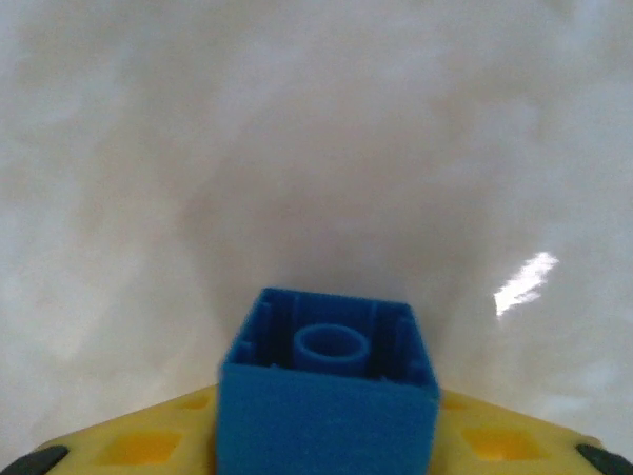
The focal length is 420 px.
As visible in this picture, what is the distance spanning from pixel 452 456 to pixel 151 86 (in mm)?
84

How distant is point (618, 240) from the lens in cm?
7.9

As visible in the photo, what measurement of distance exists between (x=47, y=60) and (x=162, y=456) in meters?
0.078

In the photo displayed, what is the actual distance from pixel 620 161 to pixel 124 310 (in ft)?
0.348

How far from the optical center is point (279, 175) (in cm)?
8.3

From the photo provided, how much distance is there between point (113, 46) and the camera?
80 mm

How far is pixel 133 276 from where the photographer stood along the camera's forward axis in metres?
0.091

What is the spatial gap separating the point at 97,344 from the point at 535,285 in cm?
9.8

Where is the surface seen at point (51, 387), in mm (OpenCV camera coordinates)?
(-65, 37, 100)

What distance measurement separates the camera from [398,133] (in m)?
0.079

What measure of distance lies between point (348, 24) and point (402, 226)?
0.039 metres

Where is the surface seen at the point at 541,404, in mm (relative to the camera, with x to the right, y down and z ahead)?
(50, 37, 89)

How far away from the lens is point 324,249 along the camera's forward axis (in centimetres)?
8.5

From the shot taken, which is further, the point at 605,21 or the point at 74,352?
the point at 74,352

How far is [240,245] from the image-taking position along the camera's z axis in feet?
0.286

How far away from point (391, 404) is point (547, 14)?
70mm

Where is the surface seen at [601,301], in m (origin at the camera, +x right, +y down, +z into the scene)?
(0.058, 0.013, 0.082)

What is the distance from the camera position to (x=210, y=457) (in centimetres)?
6.5

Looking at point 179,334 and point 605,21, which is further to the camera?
point 179,334

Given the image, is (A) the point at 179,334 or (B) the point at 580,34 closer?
(B) the point at 580,34

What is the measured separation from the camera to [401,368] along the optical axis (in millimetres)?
74
